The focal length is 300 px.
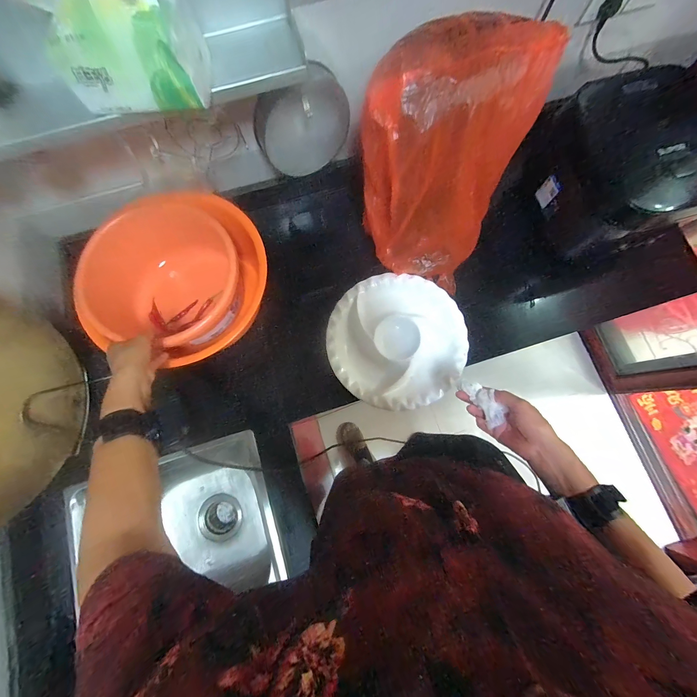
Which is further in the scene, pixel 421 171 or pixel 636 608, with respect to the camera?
pixel 421 171

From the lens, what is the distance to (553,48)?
1.424ft

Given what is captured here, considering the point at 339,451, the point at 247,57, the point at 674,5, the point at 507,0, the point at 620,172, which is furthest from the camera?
the point at 339,451

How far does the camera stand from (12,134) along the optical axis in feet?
1.290

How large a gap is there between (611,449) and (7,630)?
2.071 meters

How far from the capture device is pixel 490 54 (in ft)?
1.346

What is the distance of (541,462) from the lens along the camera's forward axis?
0.407 metres

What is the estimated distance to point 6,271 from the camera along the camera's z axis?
583 mm

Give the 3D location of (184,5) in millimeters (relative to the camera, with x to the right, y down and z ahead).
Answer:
(-187, -392, 342)

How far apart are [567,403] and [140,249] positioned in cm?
189.8

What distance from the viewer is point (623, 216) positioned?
0.649m

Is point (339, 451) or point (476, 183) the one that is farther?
point (339, 451)

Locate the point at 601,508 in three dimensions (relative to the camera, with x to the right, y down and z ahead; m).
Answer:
(0.311, 0.197, 0.367)

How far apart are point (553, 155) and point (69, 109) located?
90.1 centimetres

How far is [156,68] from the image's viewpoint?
1.078 ft

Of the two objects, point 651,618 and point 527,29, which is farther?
point 527,29

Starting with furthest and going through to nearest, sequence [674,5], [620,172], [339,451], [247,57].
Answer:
1. [339,451]
2. [674,5]
3. [620,172]
4. [247,57]

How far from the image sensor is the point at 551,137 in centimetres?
65.4

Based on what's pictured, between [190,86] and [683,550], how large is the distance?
214.8 centimetres

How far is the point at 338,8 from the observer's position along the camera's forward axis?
0.454m

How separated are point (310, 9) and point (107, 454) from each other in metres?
0.678

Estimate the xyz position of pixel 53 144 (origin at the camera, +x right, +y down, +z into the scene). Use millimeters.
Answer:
(-425, -294, 430)

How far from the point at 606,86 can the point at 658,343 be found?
108.5 cm
